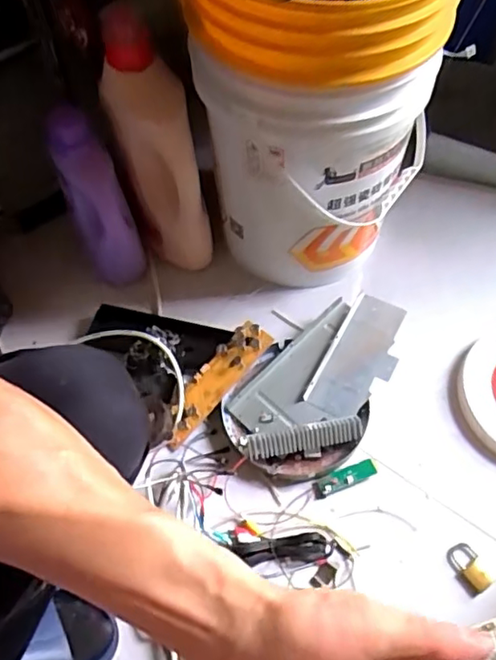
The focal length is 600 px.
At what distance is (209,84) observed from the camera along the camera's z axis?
68.8 centimetres

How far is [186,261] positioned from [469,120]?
2.075 ft

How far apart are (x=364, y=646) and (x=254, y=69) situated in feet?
1.80

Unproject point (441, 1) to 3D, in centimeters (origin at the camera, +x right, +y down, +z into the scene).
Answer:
(19.2, -32.6, 59.4)

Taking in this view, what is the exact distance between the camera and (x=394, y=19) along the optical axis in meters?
0.57

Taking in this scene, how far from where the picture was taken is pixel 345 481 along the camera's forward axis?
2.545ft

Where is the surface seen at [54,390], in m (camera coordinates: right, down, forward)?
(-0.119, 0.038, 0.373)

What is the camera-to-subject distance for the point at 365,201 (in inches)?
32.04

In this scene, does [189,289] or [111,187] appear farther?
[189,289]

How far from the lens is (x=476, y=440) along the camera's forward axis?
2.674 feet

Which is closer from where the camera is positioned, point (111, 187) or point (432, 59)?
point (432, 59)

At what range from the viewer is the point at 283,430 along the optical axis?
0.81m

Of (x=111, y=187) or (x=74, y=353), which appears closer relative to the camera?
(x=74, y=353)

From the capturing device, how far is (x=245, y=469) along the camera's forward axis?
78.6 cm

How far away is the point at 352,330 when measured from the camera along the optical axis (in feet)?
2.83

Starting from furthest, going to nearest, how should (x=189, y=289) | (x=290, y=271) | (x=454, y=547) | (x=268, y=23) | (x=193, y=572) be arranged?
(x=189, y=289)
(x=290, y=271)
(x=454, y=547)
(x=268, y=23)
(x=193, y=572)

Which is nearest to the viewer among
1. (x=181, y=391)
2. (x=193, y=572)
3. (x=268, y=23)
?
(x=193, y=572)

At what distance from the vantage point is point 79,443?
33.8 cm

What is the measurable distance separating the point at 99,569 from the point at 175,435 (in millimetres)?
500

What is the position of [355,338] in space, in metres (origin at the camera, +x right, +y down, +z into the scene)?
(0.157, 0.014, 0.857)

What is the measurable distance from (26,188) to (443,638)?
3.120 ft

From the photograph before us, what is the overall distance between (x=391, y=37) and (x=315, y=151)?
15.7 cm

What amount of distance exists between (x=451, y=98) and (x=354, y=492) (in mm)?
769
